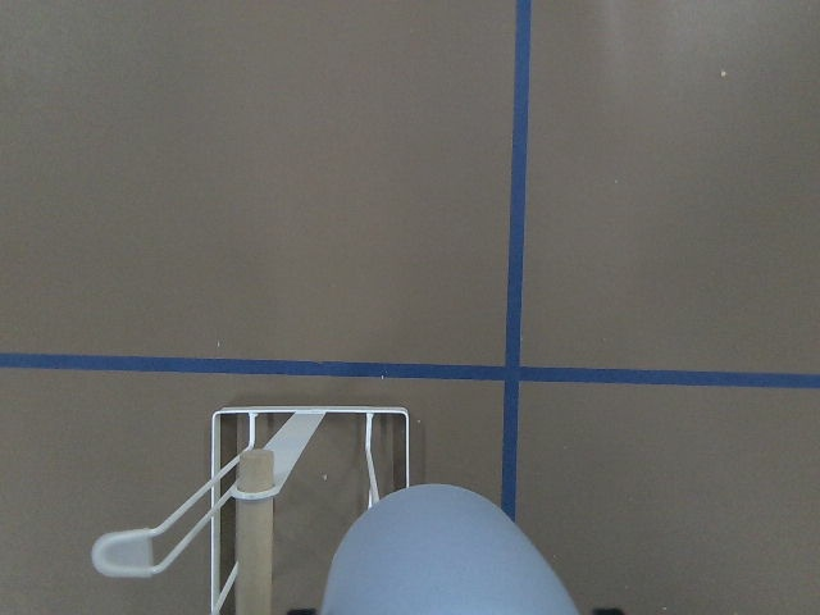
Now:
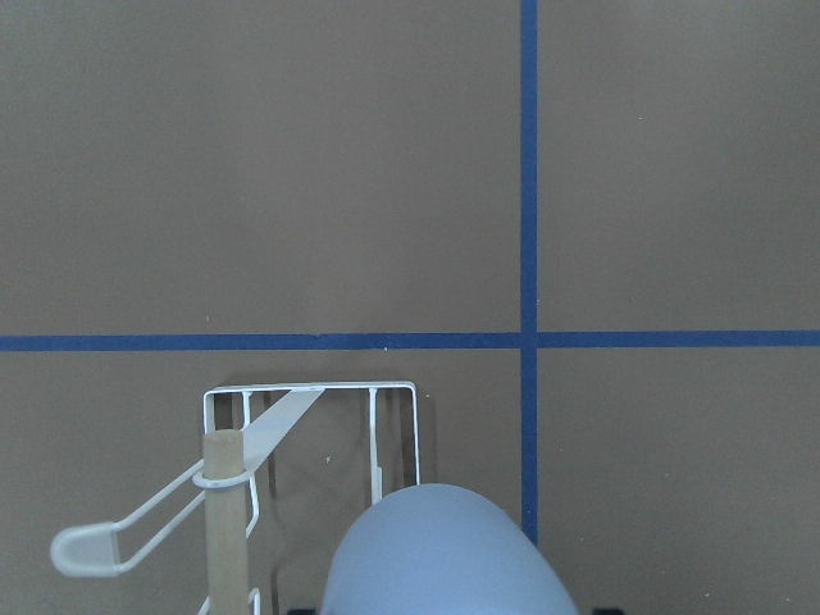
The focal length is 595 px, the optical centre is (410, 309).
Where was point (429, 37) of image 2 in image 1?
[432, 100]
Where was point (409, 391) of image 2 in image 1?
[402, 416]
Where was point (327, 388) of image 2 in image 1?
[327, 412]
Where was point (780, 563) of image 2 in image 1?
[730, 581]
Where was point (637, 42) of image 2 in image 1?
[615, 114]
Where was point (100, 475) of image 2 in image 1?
[109, 487]
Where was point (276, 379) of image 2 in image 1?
[280, 402]
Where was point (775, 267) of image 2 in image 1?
[730, 316]
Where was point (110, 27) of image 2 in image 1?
[141, 74]
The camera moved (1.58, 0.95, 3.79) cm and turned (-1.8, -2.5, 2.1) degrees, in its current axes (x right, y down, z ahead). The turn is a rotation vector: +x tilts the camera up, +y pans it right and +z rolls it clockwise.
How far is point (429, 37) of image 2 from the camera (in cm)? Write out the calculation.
Match in image 1: (432, 100)
Lens distortion: small
Corrected for the turn = (432, 100) rotated by (1.8, 2.5, -2.1) degrees = (450, 77)
Disparity in y = 77 - 37 = 40 px
Pixels from centre = 77 - 309 = -232 px
Depth = (focal length · move down - pixels from centre · move ahead) / disparity = (595 · 0.95 - (-232) · 3.79) / 40 = (565.25 - (-879.28)) / 40 = 1444.53 / 40 = 36.1 cm
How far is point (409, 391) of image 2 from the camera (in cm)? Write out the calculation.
Match in image 1: (402, 416)
Lens distortion: small
Corrected for the turn = (402, 416) rotated by (1.8, 2.5, -2.1) degrees = (432, 397)
Disparity in x = 432 - 409 = 23 px
Pixels from centre = 432 - 410 = 22 px
Depth = (focal length · move right - pixels from centre · move ahead) / disparity = (595 · 1.58 - 22 · 3.79) / 23 = (940.1 - 83.38) / 23 = 856.72 / 23 = 37.2 cm
